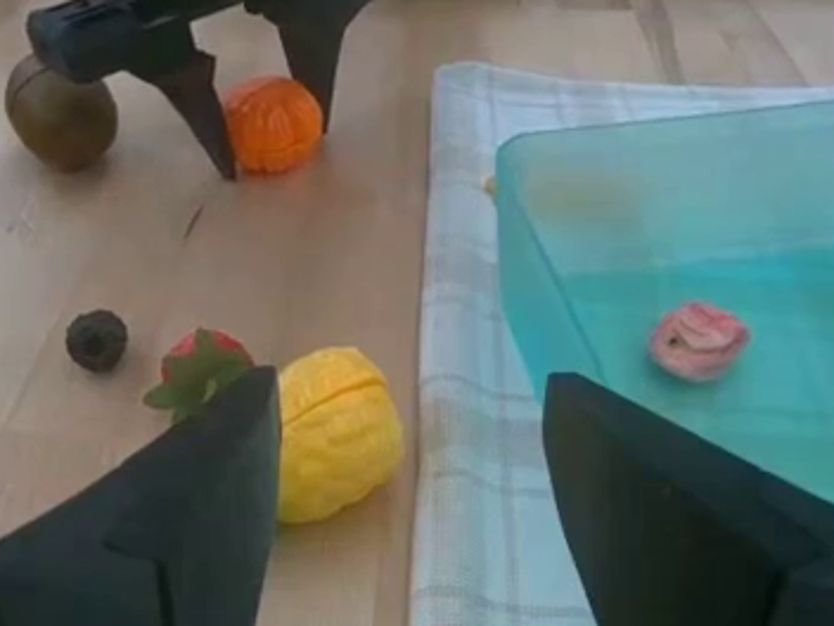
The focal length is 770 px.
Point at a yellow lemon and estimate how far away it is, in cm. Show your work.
Position in the image: (342, 423)
Edges: (339, 509), (342, 350)
Size in pixels = √((342 - 339)² + (509 - 350)²) = 159 px
Actual size ≈ 4.9 cm
Depth = focal length · actual size / size in pixels = 770 · 4.9 / 159 = 23.7 cm
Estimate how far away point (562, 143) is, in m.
0.281
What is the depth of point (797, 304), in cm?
30.4
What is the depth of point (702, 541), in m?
0.069
